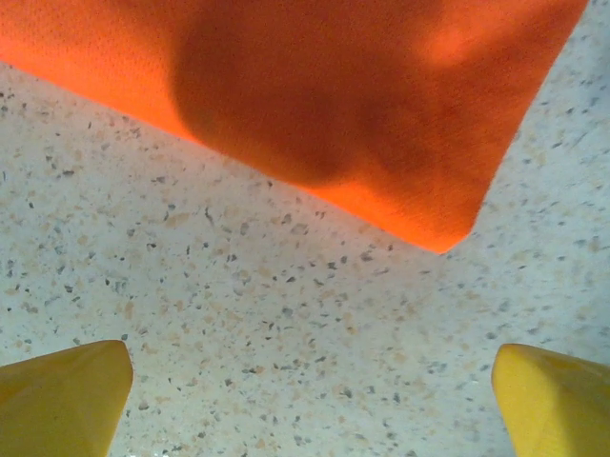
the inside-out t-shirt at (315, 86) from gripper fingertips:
7.8cm.
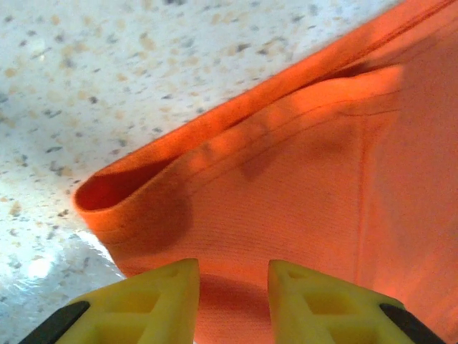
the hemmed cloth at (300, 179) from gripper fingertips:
5.5cm.
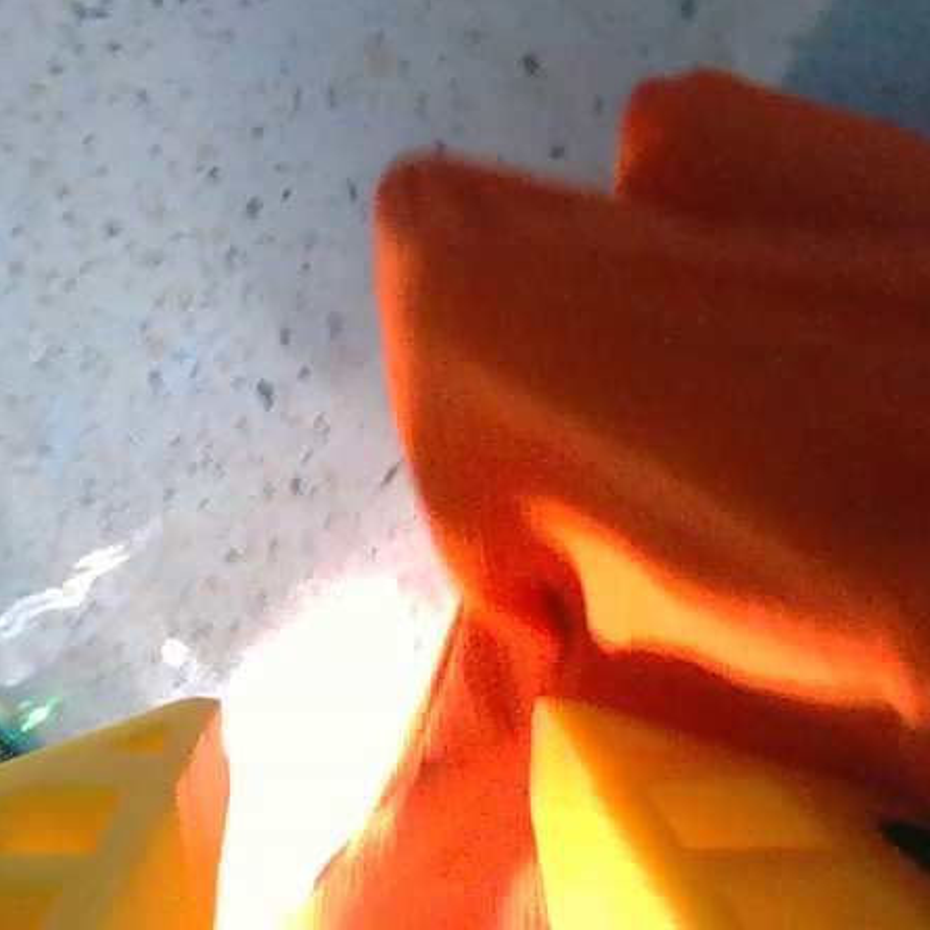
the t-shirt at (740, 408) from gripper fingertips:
5.6cm.
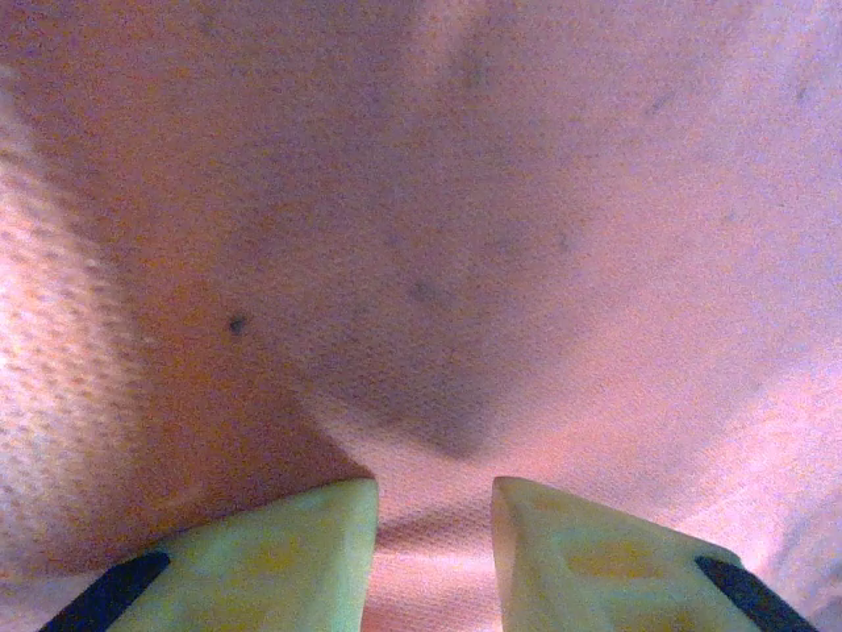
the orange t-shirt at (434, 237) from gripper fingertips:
5.0cm.
